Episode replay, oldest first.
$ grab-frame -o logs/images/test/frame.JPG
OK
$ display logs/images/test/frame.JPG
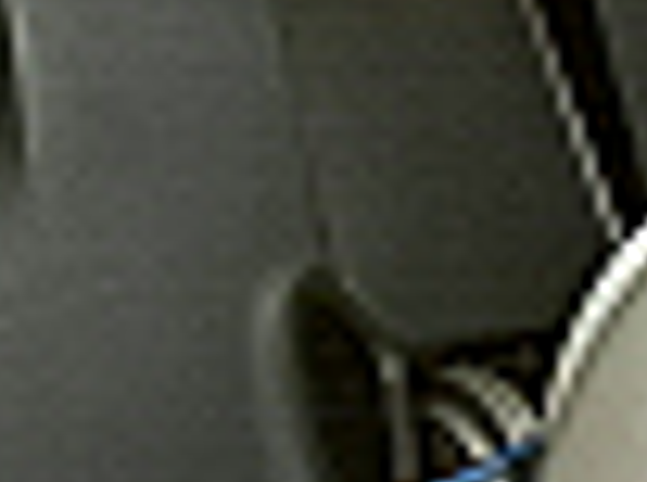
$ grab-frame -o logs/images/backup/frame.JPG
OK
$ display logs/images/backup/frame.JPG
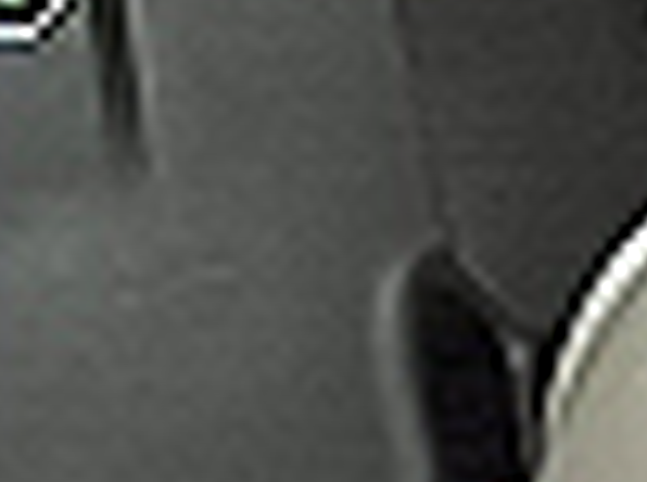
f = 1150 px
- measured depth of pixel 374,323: 46.9 centimetres
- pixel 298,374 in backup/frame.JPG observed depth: 45.5 centimetres
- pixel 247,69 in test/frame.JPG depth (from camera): 52.1 centimetres
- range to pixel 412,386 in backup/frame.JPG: 46.2 centimetres
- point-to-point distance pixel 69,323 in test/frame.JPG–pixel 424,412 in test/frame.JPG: 14.5 centimetres
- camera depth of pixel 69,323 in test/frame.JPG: 46.1 centimetres
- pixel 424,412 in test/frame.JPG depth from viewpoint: 44.7 centimetres
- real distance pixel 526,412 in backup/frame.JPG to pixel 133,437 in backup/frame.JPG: 15.1 centimetres
